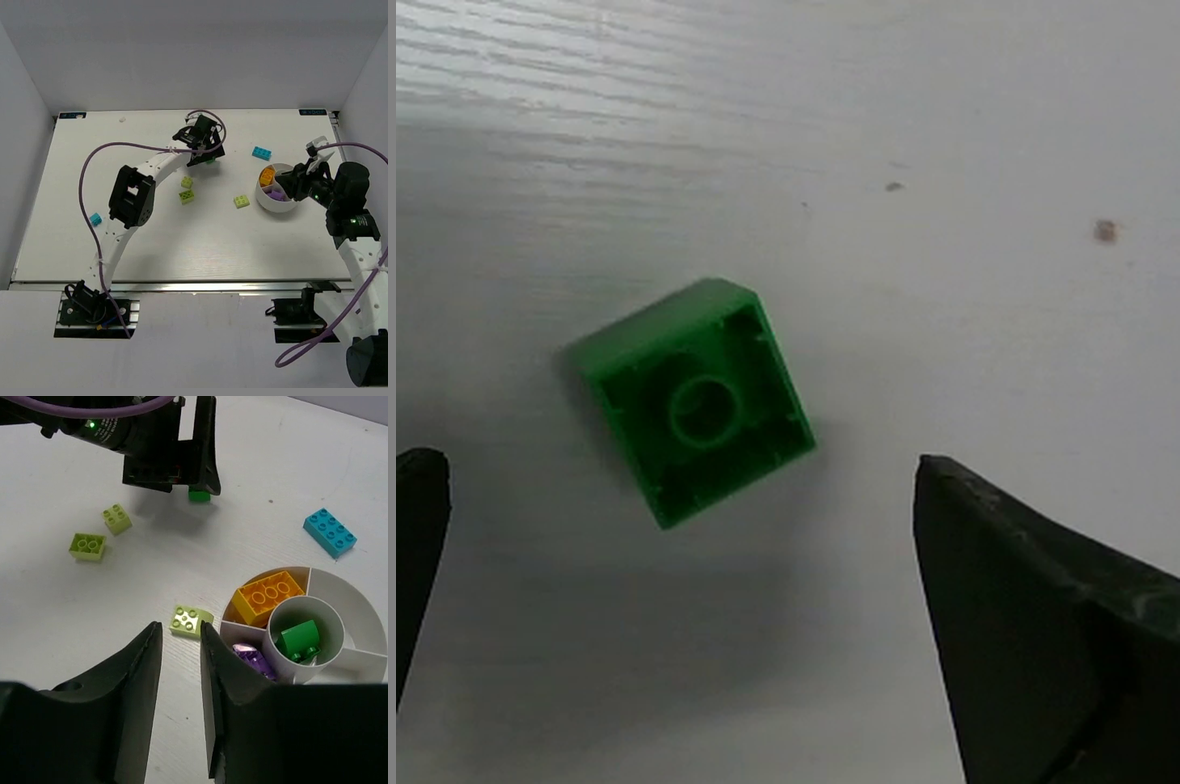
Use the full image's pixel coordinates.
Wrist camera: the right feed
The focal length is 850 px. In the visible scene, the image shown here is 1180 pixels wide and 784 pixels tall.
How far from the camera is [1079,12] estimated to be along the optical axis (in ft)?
0.585

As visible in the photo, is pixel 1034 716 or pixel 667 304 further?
pixel 667 304

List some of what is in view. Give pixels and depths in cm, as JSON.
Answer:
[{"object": "green brick", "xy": [698, 404], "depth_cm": 15.0}]

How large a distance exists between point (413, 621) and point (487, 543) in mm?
29

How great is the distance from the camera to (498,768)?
0.561 feet

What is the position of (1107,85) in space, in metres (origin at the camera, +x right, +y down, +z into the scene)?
(0.068, -0.066, 0.186)

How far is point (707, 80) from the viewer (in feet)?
0.497

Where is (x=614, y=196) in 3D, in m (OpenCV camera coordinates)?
(-0.031, -0.035, 0.150)

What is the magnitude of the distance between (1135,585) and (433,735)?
138 millimetres

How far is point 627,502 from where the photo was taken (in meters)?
0.167

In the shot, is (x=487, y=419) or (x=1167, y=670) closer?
(x=1167, y=670)

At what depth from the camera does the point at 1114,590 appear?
8.9 centimetres

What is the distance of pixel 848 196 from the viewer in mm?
169

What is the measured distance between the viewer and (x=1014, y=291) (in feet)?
0.625

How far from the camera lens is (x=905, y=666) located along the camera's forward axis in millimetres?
207

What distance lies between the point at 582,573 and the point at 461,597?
2.4 cm

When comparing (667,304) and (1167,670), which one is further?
(667,304)

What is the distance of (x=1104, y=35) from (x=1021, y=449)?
0.091 meters
